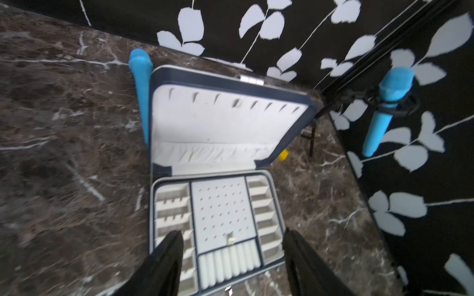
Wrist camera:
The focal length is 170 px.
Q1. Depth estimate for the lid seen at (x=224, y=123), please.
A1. 9.7 inches

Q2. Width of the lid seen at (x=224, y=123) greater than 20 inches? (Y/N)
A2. N

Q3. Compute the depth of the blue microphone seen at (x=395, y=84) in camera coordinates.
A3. 12.7 inches

